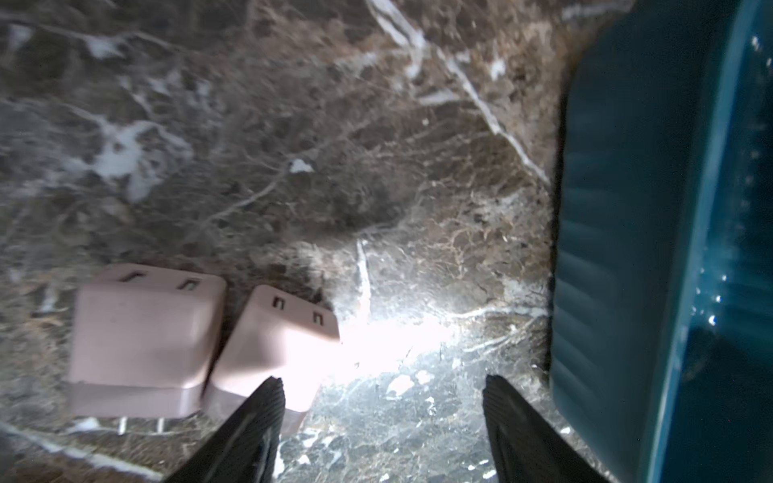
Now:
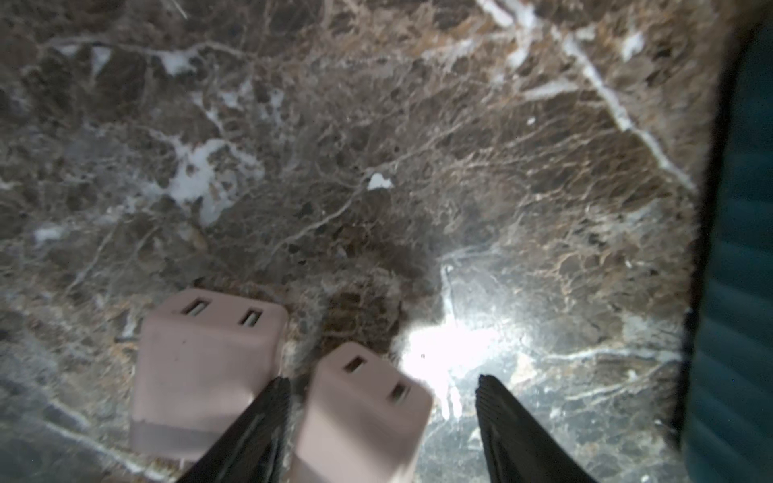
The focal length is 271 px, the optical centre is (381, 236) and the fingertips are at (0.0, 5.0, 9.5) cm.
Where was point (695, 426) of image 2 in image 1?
[557, 366]
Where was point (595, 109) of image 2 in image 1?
[473, 115]
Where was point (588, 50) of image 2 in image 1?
[465, 69]
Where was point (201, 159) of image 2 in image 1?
[128, 138]
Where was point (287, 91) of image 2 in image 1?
[214, 82]
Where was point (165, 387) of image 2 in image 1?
[105, 348]
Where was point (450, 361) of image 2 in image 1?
[368, 322]
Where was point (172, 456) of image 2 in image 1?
[112, 414]
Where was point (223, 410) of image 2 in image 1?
[166, 366]
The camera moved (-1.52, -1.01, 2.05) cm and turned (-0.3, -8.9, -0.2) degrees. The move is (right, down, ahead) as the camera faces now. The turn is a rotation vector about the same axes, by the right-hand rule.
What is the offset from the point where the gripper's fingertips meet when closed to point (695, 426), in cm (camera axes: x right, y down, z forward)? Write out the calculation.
Same point in image 1: (557, 366)
Lens distortion: small
Corrected for the turn = (557, 366) rotated by (0.3, 8.9, 0.2) degrees = (623, 381)
Shift in x = 623 - 695 = -72 px
Pixels from centre = 623 - 381 = 242 px
Depth = (focal length * move right - pixels from centre * move ahead) / shift = (271 * (-1.52) - 242 * 2.05) / (-72) = (-411.92 - 496.1) / (-72) = -908.02 / (-72) = 12.6 cm
Right of the camera: about 14.7 cm
Down from the camera: about 8.3 cm
Offset = (right, down, depth) - fingertips = (14.7, 8.3, 12.6) - (0.0, 5.0, 9.5) = (14.7, 3.3, 3.1) cm
Between the fingers? no
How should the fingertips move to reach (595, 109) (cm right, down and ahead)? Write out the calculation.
Same point in image 1: (473, 115)
Lens distortion: small
Corrected for the turn = (473, 115) rotated by (0.3, 8.9, 0.2) degrees = (524, 105)
Shift in x = 524 - 595 = -71 px
Pixels from centre = 524 - 381 = 143 px
Depth = (focal length * move right - pixels from centre * move ahead) / shift = (271 * (-1.52) - 143 * 2.05) / (-71) = (-411.92 - 293.15) / (-71) = -705.07 / (-71) = 9.9 cm
Right of the camera: about 7.9 cm
Down from the camera: about -4.4 cm
Offset = (right, down, depth) - fingertips = (7.9, -4.4, 9.9) - (0.0, 5.0, 9.5) = (7.9, -9.4, 0.4) cm
Between the fingers? no
